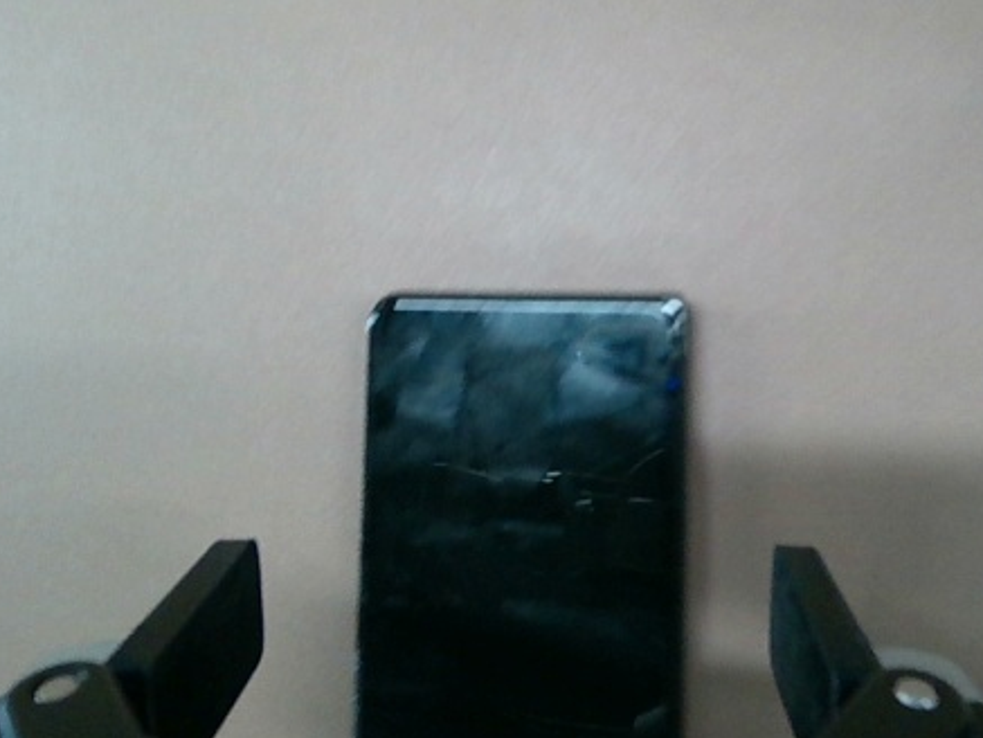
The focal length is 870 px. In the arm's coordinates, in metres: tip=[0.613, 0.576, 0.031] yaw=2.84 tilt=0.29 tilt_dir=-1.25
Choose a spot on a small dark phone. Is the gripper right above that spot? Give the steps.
Small dark phone: pixel (522, 518)
Going straight down, the gripper lands at: (554, 536)
Offset right in the picture ~ -0.008 m
Offset up in the picture ~ 0.004 m
Picture right, in the arm's axes = (cos(yaw), sin(yaw)) = (cos(2.84), sin(2.84)) = (-0.955, 0.297)
Picture up, in the arm's axes = (-sin(yaw), cos(yaw)) = (-0.297, -0.955)
Move = offset right * picture right + offset up * picture up = -0.008 * (-0.955, 0.297) + 0.004 * (-0.297, -0.955) = (0.006, -0.006) m
Goal = tip + move = (0.613, 0.576) + (0.006, -0.006) = (0.619, 0.570) m
Length of the move = sqrt(0.006**2 + (-0.006)**2) = 0.008 m
Lined up (within 0.02 m)? 0.008 < 0.02, so yes
